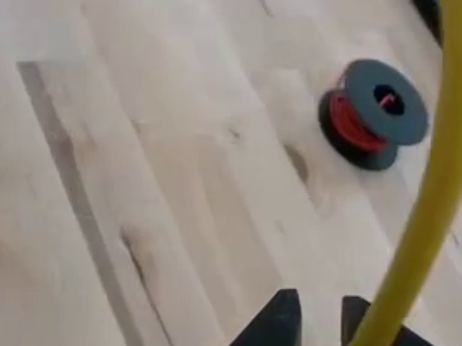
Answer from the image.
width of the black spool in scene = 3 inches.
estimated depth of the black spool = 12 inches.
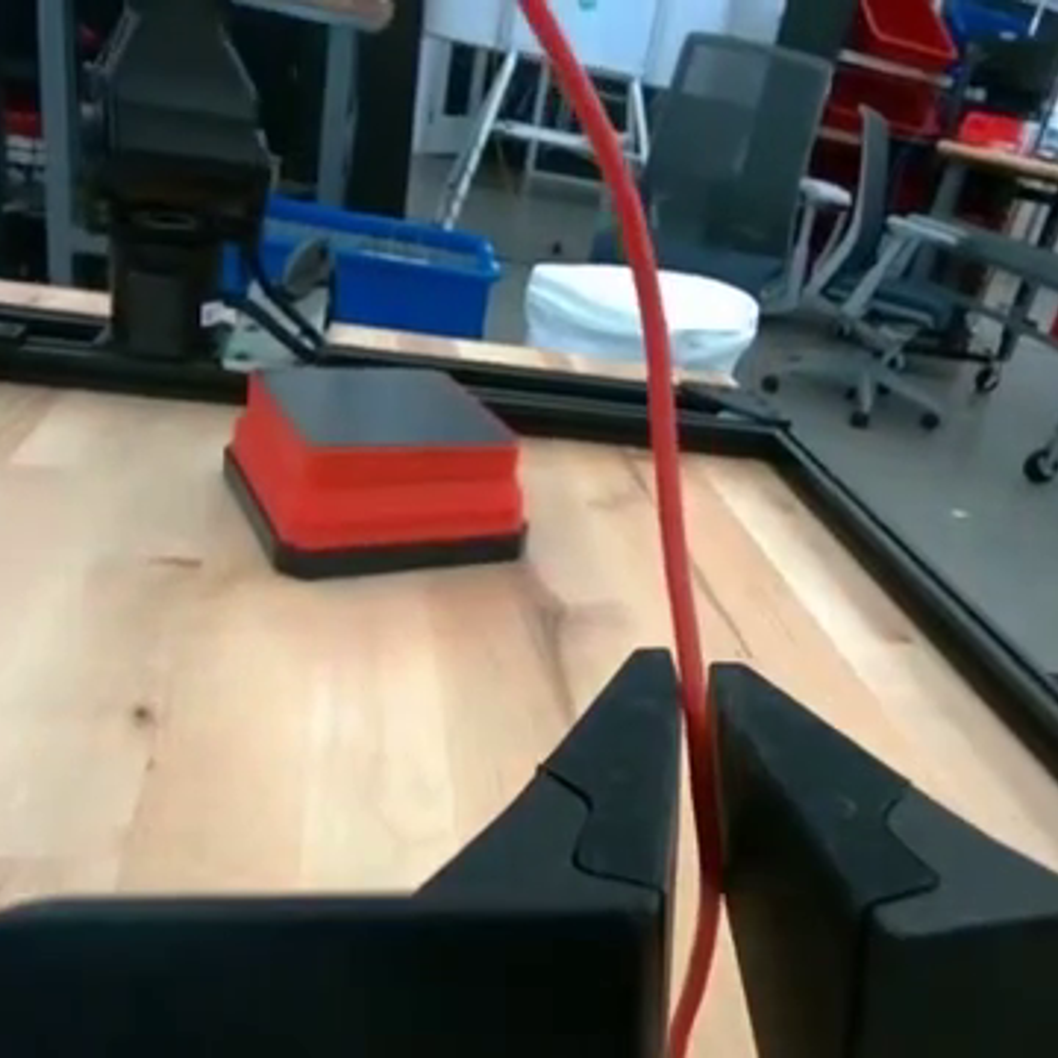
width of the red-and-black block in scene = 5 inches.
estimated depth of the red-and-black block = 15 inches.
